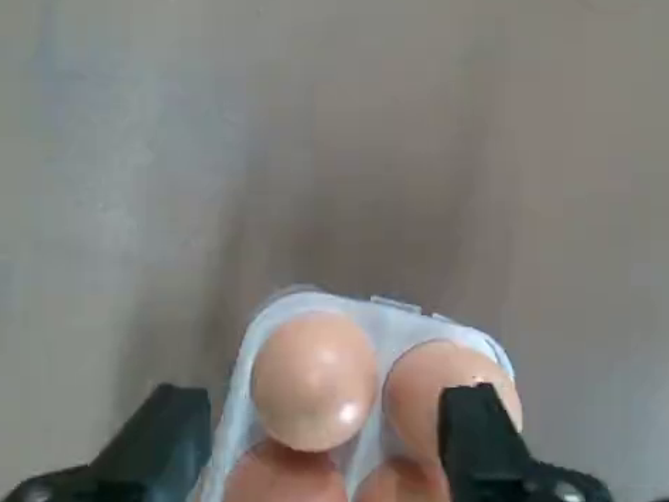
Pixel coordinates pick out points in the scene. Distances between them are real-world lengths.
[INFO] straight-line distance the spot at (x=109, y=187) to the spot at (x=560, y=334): 8 inches
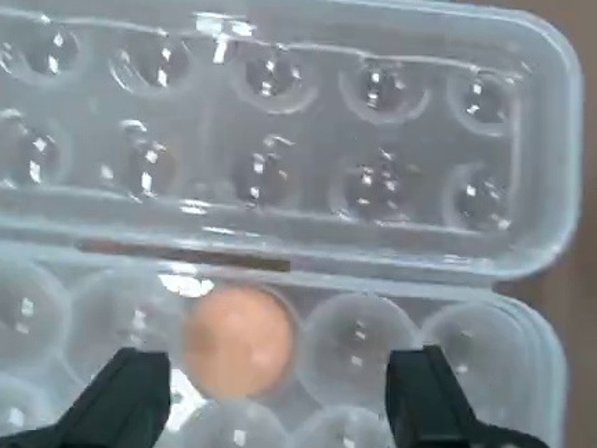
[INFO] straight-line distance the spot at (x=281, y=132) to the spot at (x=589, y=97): 6 inches
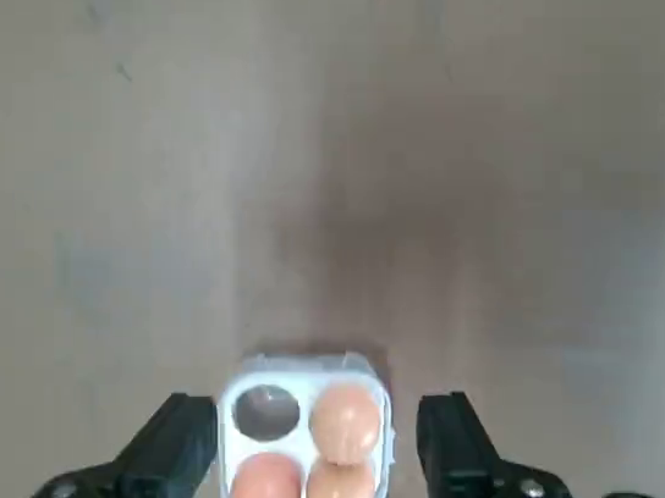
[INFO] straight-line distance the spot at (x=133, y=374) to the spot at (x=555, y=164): 12 inches
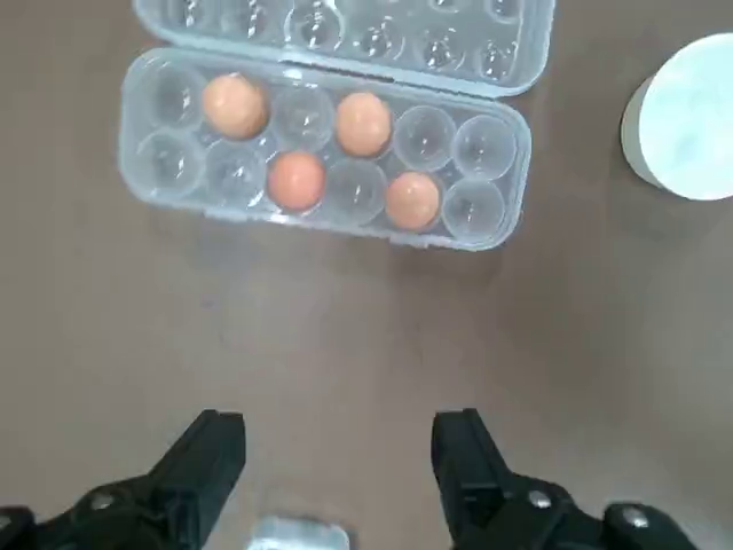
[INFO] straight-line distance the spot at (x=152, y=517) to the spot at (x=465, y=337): 13 inches
